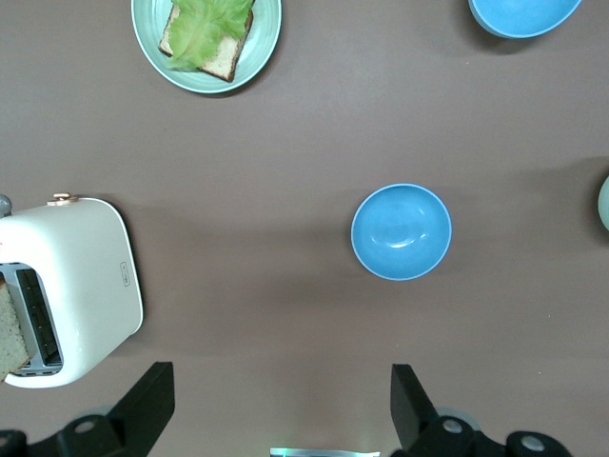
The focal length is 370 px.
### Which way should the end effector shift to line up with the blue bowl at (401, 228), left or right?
right

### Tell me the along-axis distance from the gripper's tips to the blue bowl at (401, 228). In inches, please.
14.9

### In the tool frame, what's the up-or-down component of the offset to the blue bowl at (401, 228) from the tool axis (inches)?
up 1.4

